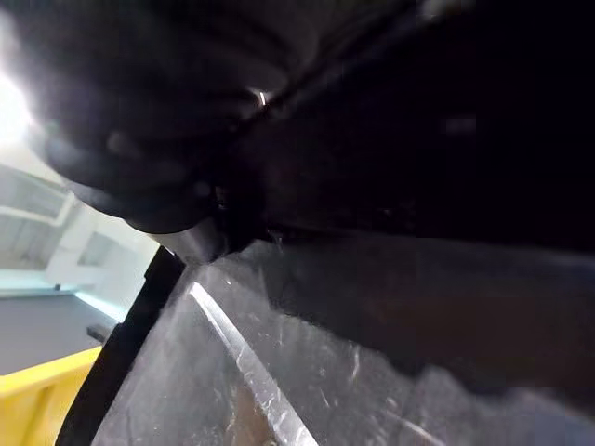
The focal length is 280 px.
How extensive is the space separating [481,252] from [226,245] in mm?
80

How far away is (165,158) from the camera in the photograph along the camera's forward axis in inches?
2.42

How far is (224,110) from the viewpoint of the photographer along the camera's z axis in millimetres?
61

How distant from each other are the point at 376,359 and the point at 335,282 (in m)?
0.025

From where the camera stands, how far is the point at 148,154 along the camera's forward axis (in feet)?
0.193

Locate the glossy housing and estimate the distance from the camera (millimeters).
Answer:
[325,373], 77 millimeters

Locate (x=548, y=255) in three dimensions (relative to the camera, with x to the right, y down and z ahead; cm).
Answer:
(4.9, 0.4, 5.3)

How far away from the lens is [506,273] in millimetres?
57

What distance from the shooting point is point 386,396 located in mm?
65

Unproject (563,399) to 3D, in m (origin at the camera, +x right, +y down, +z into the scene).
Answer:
(0.044, 0.027, 0.045)

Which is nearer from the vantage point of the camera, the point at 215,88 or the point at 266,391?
the point at 215,88

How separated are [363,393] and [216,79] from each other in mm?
79

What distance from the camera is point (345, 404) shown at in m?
0.076

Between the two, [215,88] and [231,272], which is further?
[231,272]

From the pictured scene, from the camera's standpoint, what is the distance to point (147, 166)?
2.39 inches

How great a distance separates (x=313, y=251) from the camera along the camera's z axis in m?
0.095

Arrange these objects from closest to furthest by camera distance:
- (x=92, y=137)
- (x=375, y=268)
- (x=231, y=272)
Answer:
(x=92, y=137) → (x=375, y=268) → (x=231, y=272)
